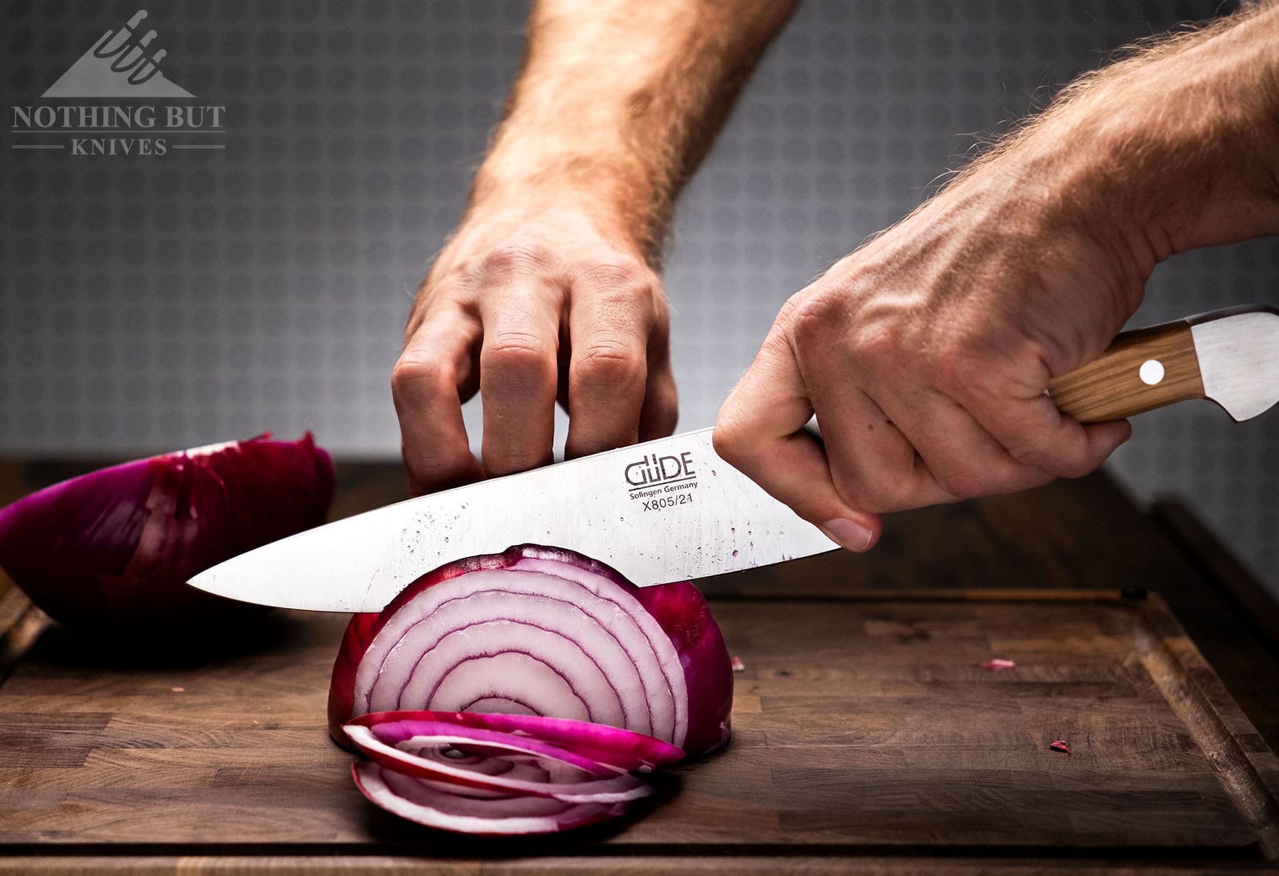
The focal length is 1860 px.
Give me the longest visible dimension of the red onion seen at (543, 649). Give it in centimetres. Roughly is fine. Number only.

11

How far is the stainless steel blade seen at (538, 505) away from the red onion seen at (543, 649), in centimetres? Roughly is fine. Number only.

4

